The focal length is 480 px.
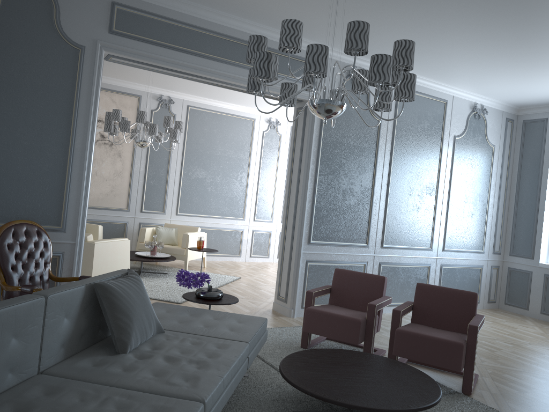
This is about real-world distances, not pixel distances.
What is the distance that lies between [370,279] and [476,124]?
10.7 feet

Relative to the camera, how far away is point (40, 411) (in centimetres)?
157

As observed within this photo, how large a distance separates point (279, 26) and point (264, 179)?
14.9ft

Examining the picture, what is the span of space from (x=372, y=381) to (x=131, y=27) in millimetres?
3176

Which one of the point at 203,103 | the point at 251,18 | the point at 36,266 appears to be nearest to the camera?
the point at 36,266

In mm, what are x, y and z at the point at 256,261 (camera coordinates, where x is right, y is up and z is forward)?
(-339, -1169, 8712)

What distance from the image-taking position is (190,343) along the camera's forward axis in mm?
2475

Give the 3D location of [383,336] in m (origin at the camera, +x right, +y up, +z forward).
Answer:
(1.01, -1.29, 4.41)

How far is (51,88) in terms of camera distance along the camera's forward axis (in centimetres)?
357

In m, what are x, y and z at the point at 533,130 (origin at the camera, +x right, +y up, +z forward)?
(3.44, 0.89, 6.31)

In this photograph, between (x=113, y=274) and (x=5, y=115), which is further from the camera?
(x=5, y=115)

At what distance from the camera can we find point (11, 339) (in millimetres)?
1737

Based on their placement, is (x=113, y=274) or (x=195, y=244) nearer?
(x=113, y=274)

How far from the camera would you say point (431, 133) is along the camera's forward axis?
5.68m

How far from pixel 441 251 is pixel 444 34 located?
9.07ft

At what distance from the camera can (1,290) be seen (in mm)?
3132

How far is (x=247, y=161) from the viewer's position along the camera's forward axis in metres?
8.53

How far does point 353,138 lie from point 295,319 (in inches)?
77.8

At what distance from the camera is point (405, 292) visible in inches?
220

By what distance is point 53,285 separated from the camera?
11.9 feet

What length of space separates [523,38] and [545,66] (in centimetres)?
83

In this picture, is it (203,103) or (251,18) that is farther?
(203,103)

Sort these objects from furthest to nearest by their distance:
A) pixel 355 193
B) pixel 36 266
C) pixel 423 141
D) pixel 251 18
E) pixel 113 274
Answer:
pixel 423 141
pixel 355 193
pixel 251 18
pixel 36 266
pixel 113 274
